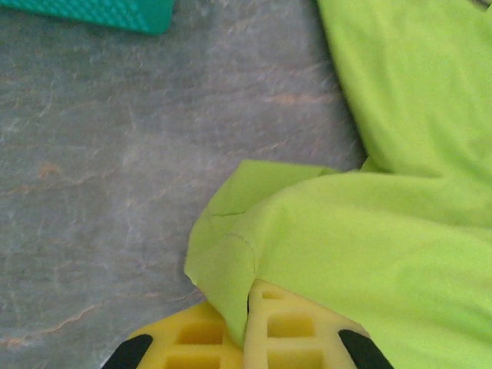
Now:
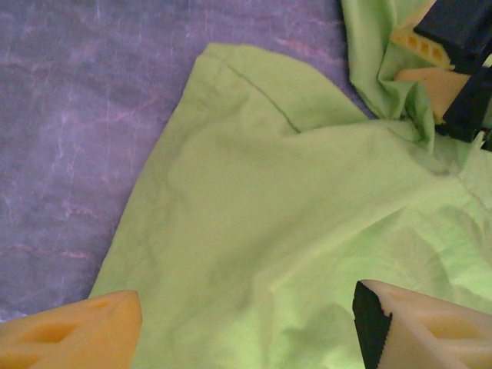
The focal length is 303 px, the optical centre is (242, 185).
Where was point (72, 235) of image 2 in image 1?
[149, 281]
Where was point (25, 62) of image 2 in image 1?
[98, 173]
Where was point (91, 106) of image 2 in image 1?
[142, 191]
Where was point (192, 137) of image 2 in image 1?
[215, 194]
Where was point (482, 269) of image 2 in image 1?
out of view
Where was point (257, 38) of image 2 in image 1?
[248, 103]
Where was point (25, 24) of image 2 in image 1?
[93, 149]
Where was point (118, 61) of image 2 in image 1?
[153, 155]
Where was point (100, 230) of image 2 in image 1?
[166, 274]
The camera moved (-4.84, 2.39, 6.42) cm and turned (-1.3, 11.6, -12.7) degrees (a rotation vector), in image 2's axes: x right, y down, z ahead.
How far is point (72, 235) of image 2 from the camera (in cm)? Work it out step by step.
In image 1: (149, 281)
Lens distortion: small
Corrected for the turn = (149, 281) rotated by (1.3, -11.6, 12.7) degrees = (57, 250)
Disparity in x = 57 - 72 = -15 px
Pixels from centre = 57 - 242 = -185 px
Depth = (focal length × move right - pixels from centre × move ahead) / disparity = (303 × (-4.84) - (-185) × 6.42) / (-15) = (-1466.52 - (-1187.7)) / (-15) = -278.82 / (-15) = 18.6 cm
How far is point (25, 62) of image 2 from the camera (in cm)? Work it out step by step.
In image 1: (98, 173)
Lens distortion: small
Corrected for the turn = (98, 173) rotated by (1.3, -11.6, 12.7) degrees = (22, 121)
Disparity in y = 121 - 62 = 59 px
Pixels from centre = 121 - 185 = -64 px
Depth = (focal length × move down - pixels from centre × move ahead) / disparity = (303 × 2.39 - (-64) × 6.42) / 59 = (724.17 - (-410.88)) / 59 = 1135.05 / 59 = 19.2 cm
